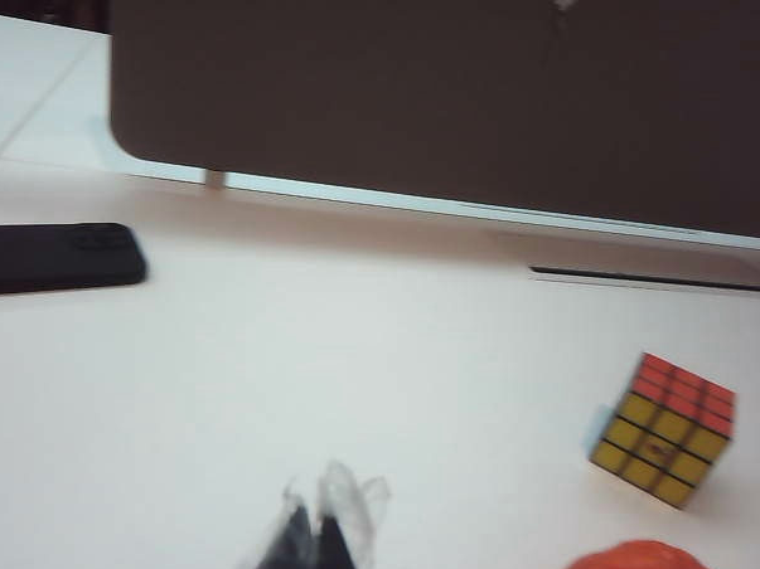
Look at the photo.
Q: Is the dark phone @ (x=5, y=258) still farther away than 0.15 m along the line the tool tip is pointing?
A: Yes
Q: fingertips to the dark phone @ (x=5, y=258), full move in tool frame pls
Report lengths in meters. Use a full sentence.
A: Move 0.232 m to the left, 0.079 m down and 0.280 m forward.
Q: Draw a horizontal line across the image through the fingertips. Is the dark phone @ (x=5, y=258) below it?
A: No.
